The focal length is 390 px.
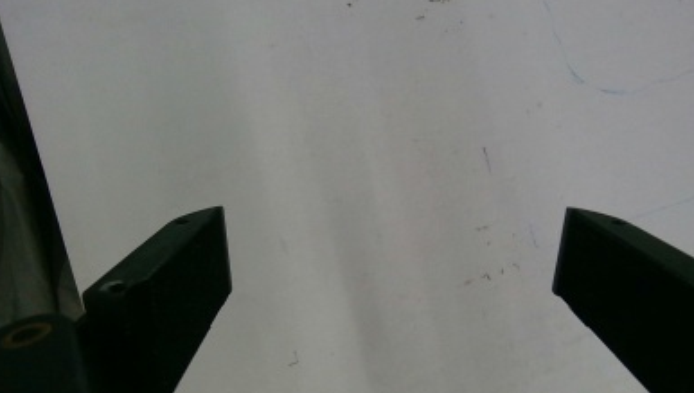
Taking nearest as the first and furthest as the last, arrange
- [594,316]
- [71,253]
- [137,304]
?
[137,304] → [594,316] → [71,253]

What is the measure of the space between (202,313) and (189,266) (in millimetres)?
12

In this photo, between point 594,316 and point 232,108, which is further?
point 232,108

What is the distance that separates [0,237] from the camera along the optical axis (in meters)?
0.326

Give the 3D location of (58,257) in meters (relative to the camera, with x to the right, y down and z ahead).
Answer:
(-0.246, 0.052, 0.335)

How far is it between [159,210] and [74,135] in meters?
0.062

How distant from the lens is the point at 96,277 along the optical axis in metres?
0.215

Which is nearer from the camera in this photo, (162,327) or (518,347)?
(162,327)

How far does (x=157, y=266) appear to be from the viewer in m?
0.069

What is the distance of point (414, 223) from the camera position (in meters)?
0.221

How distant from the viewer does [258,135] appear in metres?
0.221

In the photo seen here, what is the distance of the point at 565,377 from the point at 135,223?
26.0 centimetres

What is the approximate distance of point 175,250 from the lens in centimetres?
7.5

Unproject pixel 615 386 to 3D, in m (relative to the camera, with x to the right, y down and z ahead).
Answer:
(0.158, 0.112, 0.222)

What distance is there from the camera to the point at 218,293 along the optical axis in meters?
0.093

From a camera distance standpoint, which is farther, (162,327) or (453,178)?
(453,178)

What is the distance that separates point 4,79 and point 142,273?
409 mm

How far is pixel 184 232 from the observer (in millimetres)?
83

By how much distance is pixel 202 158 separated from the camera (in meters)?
0.219

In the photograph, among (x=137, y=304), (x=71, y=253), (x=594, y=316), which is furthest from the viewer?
(x=71, y=253)

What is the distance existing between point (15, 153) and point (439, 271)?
36.5 centimetres

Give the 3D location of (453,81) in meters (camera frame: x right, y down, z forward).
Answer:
(0.062, -0.066, 0.225)

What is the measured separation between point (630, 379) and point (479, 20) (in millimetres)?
229
